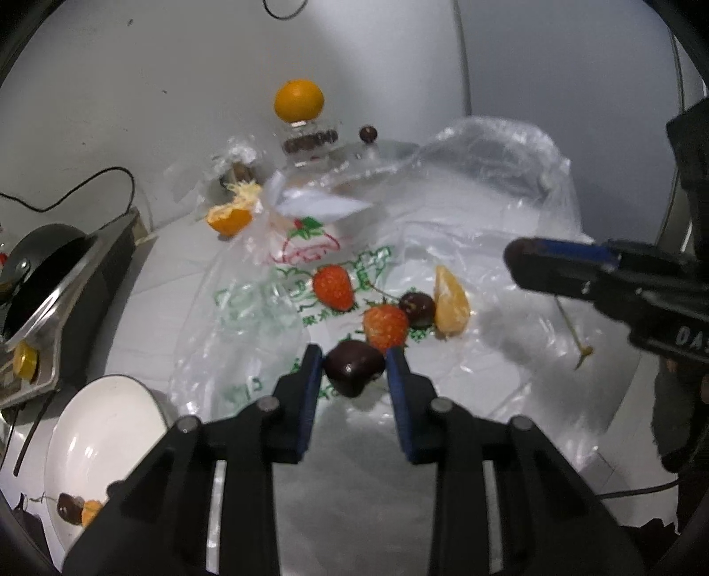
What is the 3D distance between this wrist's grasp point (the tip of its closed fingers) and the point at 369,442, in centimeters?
5.7

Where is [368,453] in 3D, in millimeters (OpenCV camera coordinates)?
(9, 95, 133)

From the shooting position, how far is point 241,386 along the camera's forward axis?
17.4 centimetres

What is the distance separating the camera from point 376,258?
25.7 cm

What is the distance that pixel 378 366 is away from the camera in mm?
116

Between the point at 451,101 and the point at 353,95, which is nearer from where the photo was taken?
the point at 353,95

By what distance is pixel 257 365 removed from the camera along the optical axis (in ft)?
0.61

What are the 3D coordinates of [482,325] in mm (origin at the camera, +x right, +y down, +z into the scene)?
(101, 30, 191)

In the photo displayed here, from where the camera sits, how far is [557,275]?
92 millimetres

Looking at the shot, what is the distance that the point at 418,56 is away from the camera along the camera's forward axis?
1.785 feet

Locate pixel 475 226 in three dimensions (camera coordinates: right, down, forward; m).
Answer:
(0.111, -0.054, 0.222)

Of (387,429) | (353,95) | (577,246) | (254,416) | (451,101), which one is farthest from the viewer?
(451,101)

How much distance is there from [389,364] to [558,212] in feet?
0.56

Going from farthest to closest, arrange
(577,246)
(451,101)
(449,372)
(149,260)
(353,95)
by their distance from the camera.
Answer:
(451,101)
(353,95)
(149,260)
(449,372)
(577,246)

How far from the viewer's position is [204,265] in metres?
0.33

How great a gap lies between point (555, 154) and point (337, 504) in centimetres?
26.1

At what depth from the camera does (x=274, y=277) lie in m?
0.22

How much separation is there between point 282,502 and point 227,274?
0.16m

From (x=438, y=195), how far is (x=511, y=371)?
150mm

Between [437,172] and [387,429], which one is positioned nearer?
[387,429]

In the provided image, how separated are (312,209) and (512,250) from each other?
0.15 metres

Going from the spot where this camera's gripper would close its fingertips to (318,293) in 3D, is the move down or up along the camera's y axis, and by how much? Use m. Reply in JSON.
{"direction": "up", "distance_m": 0.029}

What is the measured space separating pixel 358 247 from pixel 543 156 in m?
0.18

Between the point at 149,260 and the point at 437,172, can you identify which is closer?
the point at 437,172

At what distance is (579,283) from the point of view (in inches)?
3.28

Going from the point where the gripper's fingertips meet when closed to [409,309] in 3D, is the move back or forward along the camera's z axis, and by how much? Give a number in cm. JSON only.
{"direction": "forward", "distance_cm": 5.9}

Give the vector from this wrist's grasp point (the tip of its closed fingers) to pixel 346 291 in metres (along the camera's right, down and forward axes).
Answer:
(-0.005, -0.030, 0.091)
